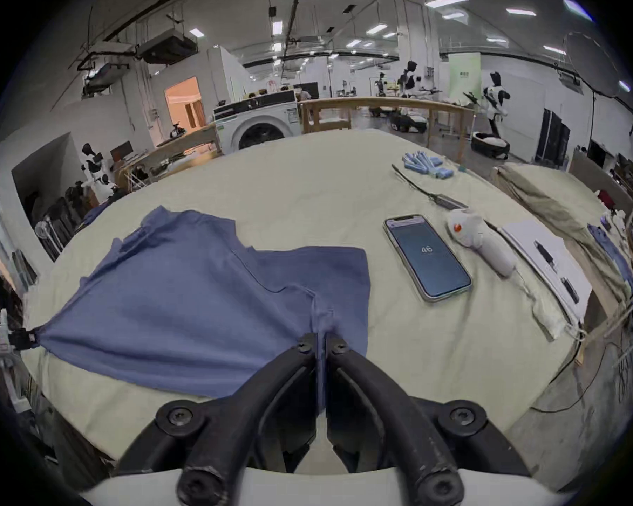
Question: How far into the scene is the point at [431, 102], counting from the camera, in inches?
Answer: 45.5 in

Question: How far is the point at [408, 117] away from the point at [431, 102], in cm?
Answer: 244.6 cm

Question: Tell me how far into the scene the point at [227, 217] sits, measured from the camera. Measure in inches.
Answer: 14.3 in

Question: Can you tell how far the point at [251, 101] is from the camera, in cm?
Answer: 103.1 cm

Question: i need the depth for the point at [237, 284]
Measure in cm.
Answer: 23.2 cm

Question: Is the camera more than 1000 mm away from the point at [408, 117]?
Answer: Yes

